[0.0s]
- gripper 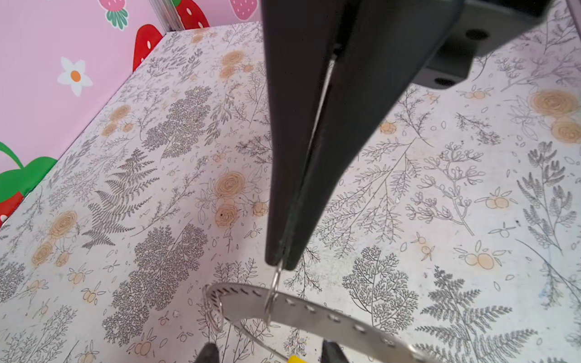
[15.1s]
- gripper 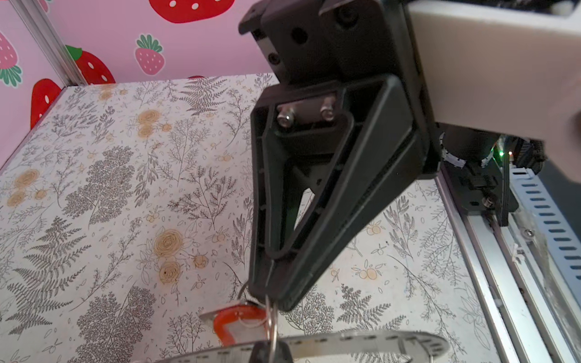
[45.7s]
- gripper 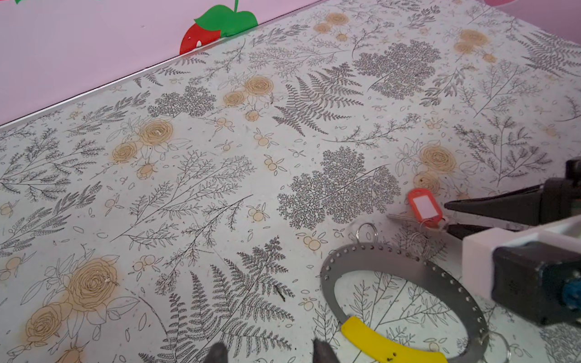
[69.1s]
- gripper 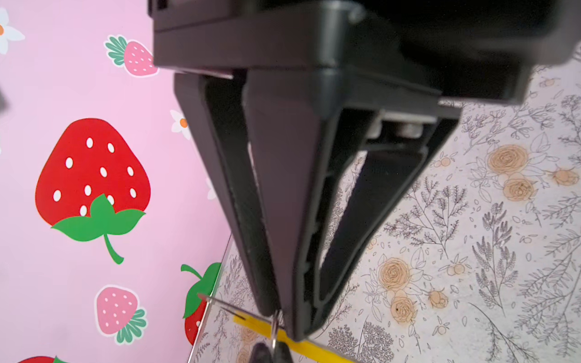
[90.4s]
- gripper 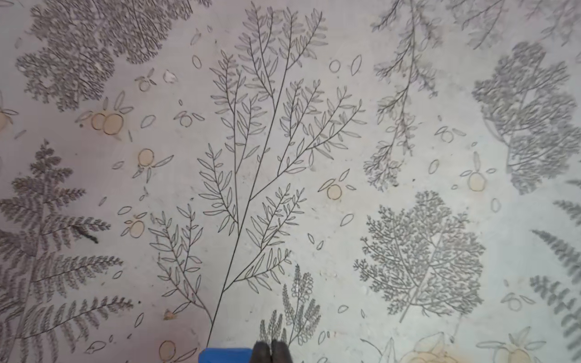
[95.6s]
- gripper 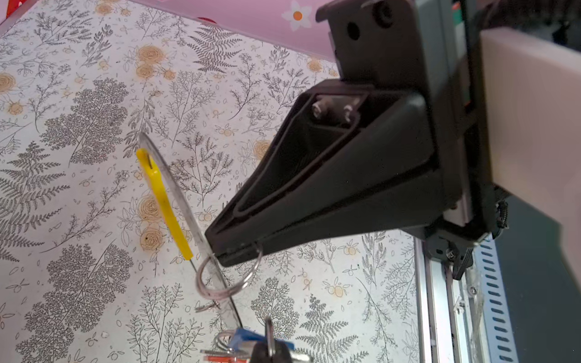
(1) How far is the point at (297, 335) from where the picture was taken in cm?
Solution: 36.0 cm
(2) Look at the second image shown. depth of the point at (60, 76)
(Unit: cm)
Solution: 67.5 cm
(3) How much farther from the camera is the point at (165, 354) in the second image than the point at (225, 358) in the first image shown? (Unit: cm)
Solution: 6.4 cm
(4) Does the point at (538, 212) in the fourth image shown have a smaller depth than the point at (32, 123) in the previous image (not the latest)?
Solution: no
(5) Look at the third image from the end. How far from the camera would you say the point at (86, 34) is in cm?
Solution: 50.3 cm
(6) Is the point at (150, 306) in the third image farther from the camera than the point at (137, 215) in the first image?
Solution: no
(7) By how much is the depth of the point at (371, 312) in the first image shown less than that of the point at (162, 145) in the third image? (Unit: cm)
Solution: 9.2 cm
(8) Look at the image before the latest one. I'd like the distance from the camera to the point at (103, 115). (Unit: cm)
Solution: 15.2 cm
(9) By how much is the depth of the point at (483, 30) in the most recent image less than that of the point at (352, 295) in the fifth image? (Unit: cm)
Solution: 4.4 cm
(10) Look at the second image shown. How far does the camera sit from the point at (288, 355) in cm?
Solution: 8.5 cm
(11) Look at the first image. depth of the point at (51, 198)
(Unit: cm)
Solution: 42.9 cm
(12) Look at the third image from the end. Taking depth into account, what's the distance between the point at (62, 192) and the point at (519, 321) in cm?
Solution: 58.7 cm
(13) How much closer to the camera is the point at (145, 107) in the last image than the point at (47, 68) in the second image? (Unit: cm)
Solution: 17.8 cm
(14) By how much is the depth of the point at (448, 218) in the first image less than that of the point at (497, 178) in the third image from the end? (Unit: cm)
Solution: 8.7 cm
